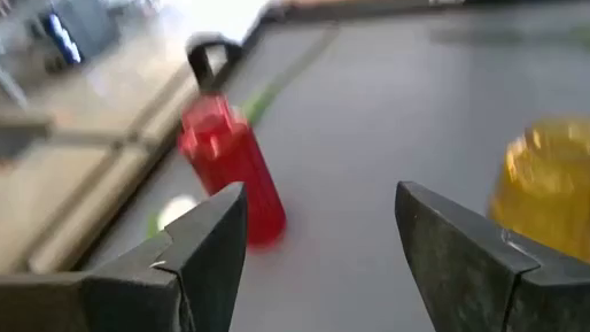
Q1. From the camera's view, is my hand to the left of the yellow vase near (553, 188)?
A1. yep

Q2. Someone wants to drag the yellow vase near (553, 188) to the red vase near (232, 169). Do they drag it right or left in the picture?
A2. left

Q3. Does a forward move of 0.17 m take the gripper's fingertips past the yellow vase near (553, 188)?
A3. yep

